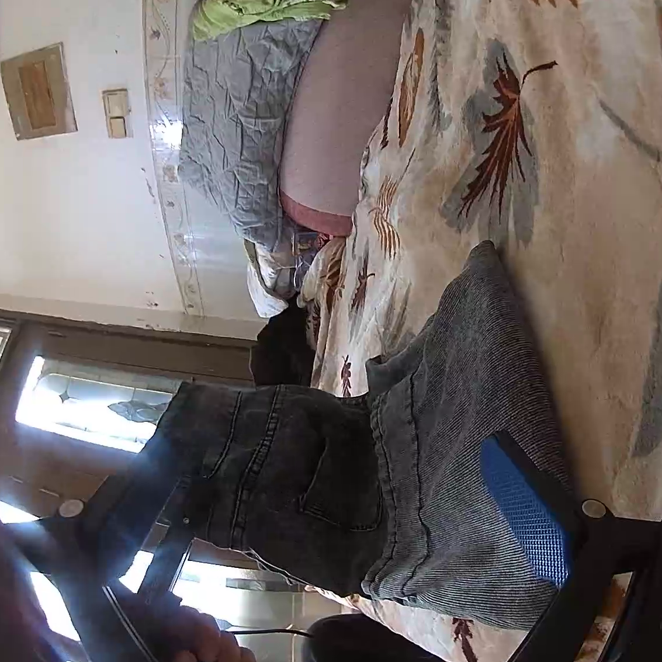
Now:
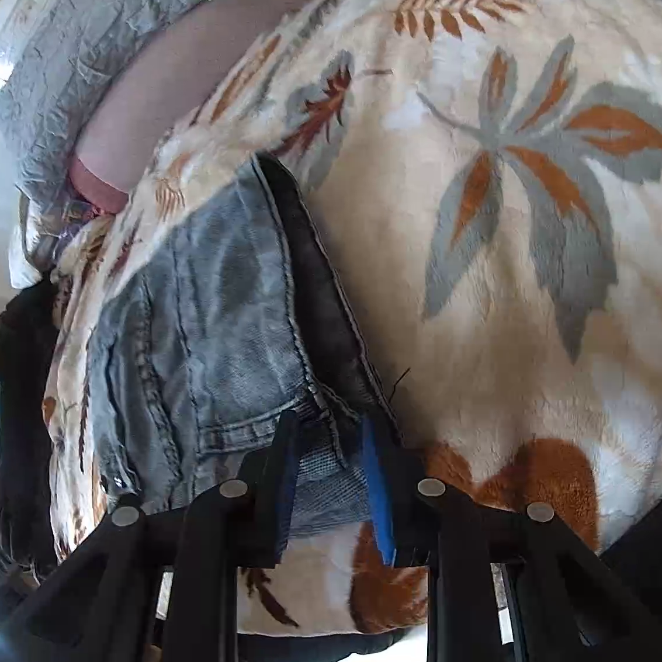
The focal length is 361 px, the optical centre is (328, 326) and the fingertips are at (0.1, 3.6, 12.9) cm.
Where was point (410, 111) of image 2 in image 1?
[600, 133]
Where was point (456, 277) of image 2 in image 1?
out of view
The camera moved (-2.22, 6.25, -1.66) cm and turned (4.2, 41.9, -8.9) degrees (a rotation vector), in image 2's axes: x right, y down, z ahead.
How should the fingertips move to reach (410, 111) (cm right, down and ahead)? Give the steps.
Same point in image 1: (600, 133)
Lens distortion: too large to triangulate
Estimated depth ≈ 17.6 cm
Right of the camera ≈ 4.7 cm
Down from the camera ≈ -12.3 cm
From the fingertips = (right, down, depth) - fingertips = (4.7, -12.3, 17.6) - (0.1, 3.6, 12.9) = (4.6, -15.9, 4.7) cm
If I closed now, would that point be between the fingertips? no
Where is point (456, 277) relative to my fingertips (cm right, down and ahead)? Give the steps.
Same point in image 1: out of view, so can't triangulate
Estimated depth ≈ 13.2 cm
Right of the camera ≈ 5.0 cm
Down from the camera ≈ -1.9 cm
From the fingertips = (right, down, depth) - fingertips = (5.0, -1.9, 13.2) - (0.1, 3.6, 12.9) = (4.9, -5.5, 0.3) cm
If I closed now, would that point be between the fingertips? no
